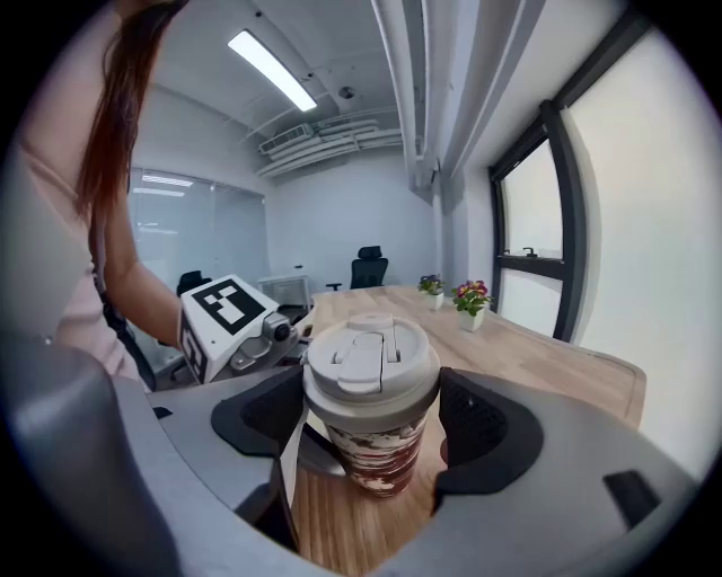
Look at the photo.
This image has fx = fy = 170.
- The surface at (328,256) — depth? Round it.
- Maybe 3.0 metres.
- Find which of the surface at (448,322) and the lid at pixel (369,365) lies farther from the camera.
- The surface at (448,322) sits farther back.
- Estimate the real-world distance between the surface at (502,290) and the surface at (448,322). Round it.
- approx 1.3 metres
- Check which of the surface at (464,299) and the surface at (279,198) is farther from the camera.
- The farther one is the surface at (279,198).
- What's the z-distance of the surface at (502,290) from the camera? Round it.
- About 1.4 metres.
